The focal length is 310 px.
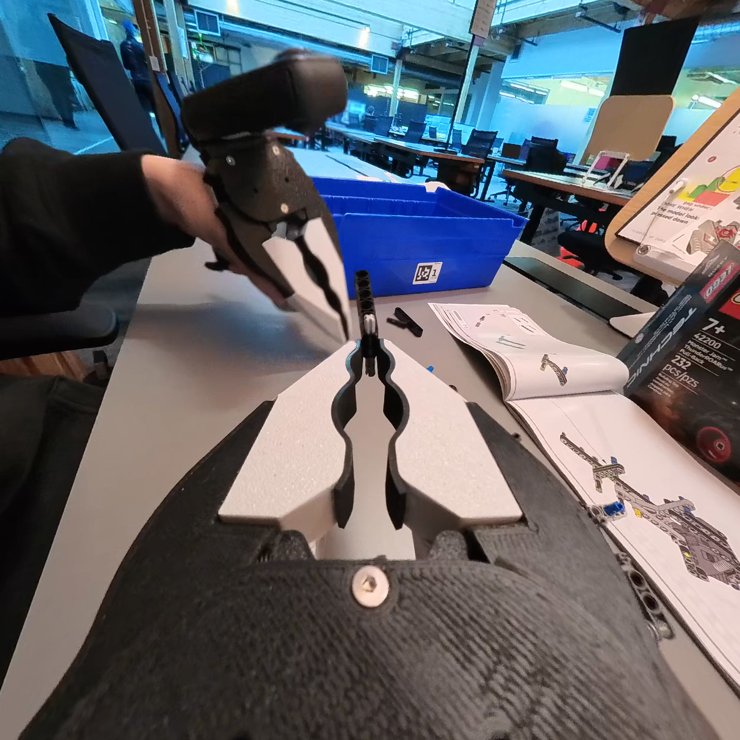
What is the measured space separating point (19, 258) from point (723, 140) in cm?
67.5

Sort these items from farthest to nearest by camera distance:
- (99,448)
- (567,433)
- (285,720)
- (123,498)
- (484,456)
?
1. (567,433)
2. (99,448)
3. (123,498)
4. (484,456)
5. (285,720)

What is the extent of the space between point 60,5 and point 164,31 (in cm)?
109.7

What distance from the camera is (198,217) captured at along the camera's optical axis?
0.783 feet

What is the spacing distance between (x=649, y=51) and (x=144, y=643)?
7.337 feet

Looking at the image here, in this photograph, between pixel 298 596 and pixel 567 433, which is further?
pixel 567 433

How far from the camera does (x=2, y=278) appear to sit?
224 mm

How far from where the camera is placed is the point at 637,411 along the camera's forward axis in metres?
0.281

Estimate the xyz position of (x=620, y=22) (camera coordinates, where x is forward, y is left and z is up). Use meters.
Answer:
(4.939, -3.983, 5.534)

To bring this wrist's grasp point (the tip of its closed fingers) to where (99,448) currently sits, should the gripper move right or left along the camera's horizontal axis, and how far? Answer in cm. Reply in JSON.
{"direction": "left", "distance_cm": 16.6}

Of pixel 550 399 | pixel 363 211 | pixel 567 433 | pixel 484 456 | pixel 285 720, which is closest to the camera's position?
pixel 285 720

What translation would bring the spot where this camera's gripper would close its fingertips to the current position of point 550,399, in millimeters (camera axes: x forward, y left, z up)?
(128, -163, -41)

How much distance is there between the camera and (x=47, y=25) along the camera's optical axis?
3588 mm

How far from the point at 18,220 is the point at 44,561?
0.221 m

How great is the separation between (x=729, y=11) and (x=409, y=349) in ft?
27.530

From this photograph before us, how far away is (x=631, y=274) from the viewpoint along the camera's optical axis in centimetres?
207.5

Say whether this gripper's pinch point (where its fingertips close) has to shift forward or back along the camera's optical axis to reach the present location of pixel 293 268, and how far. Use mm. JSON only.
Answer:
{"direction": "forward", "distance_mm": 85}

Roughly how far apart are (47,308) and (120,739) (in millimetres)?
335

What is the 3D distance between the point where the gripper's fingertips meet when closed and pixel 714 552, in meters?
0.249

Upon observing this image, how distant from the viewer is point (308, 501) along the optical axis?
66 millimetres

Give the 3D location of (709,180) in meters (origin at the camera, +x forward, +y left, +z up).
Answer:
(0.341, -0.373, 0.208)

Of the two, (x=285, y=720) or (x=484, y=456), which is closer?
(x=285, y=720)

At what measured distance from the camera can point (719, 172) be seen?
337 mm

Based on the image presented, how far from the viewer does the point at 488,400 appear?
27.5 cm

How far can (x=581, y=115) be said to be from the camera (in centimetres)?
492.2

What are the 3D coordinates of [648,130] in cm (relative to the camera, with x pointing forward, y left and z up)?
(140.3, -126.0, 108.4)

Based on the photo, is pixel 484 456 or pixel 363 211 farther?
pixel 363 211
